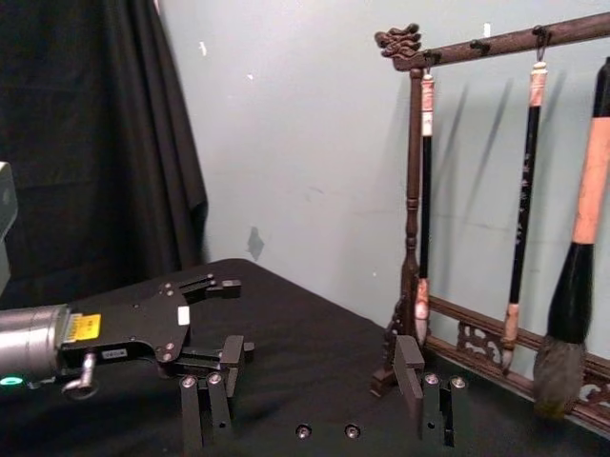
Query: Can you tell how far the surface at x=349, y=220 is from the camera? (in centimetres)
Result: 55.1 cm
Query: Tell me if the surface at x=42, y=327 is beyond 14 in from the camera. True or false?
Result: false
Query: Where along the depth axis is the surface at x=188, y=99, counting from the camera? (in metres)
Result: 0.896 m
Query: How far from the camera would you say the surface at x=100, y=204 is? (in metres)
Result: 0.907 m
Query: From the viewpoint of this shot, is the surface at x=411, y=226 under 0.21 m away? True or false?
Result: false
